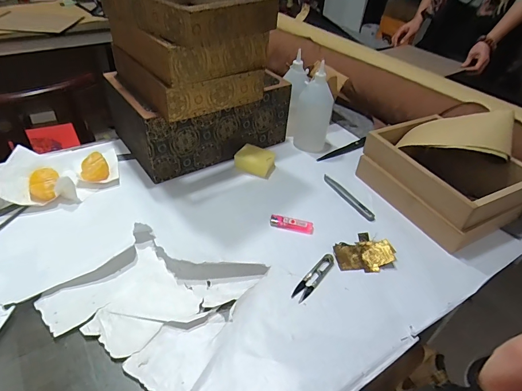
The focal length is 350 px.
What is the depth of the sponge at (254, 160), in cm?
74.6
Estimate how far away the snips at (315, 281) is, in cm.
55.2
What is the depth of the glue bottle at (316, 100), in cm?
79.5
